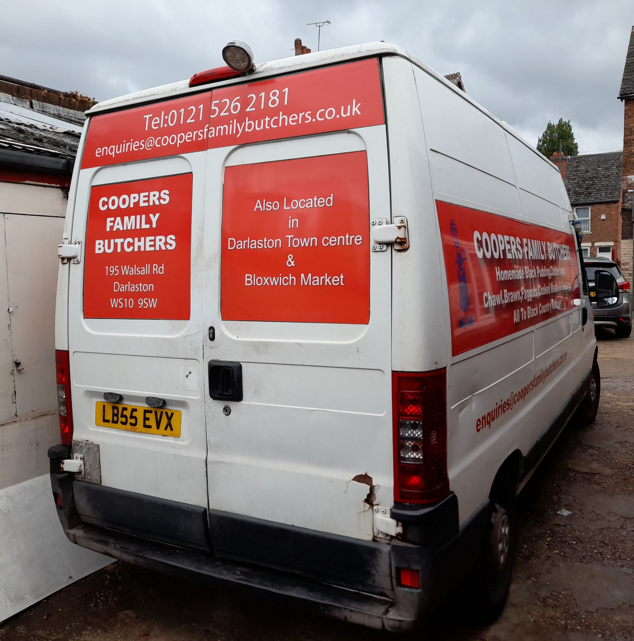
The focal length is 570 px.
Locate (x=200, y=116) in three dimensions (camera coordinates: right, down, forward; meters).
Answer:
(-0.54, -0.95, 2.64)

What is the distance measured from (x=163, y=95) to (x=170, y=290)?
3.16ft

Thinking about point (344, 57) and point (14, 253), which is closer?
point (344, 57)

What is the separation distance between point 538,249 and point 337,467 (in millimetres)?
2278

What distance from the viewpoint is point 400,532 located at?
2.20 metres

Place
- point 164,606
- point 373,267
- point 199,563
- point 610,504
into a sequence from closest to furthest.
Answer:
point 373,267, point 199,563, point 164,606, point 610,504

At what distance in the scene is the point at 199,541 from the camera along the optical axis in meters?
2.64

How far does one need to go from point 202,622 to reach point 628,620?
2231mm

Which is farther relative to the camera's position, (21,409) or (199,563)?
(21,409)

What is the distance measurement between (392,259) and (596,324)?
13630mm

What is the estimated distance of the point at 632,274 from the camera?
74.3ft

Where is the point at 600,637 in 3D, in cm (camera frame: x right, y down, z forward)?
(141, 158, 284)

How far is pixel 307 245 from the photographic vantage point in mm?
2352

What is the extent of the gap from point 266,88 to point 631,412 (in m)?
6.41

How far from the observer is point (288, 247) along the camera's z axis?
7.84 ft

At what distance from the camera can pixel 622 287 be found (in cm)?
1307

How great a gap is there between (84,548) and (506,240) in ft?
9.75

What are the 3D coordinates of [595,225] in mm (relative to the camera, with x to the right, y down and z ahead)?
(15248, -5210, 31172)

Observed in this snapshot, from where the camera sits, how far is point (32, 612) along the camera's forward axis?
10.3ft

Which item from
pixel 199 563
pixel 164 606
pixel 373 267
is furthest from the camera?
pixel 164 606

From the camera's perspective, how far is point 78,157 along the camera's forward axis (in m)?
3.01

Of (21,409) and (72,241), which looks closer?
(72,241)

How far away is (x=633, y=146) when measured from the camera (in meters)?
23.4
